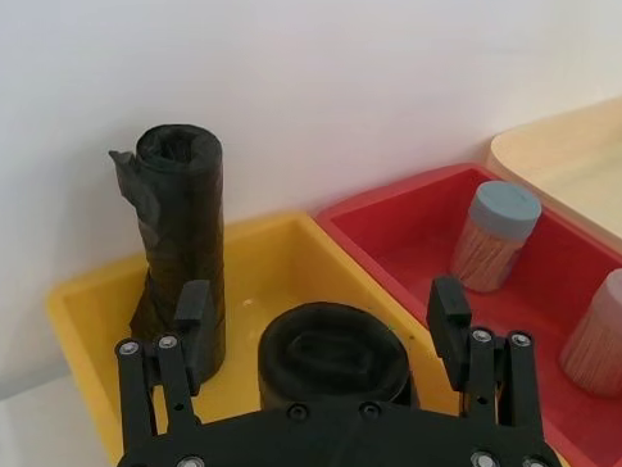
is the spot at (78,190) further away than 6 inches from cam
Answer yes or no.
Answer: yes
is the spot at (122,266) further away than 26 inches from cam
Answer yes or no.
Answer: no
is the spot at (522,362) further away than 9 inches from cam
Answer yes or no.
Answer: no
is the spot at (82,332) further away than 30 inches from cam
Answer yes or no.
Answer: no
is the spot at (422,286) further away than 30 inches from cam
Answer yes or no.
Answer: no
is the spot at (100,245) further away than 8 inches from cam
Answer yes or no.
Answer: yes
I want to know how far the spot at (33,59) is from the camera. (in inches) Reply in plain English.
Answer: Relative to the camera, the spot at (33,59) sits at a depth of 8.7 inches.
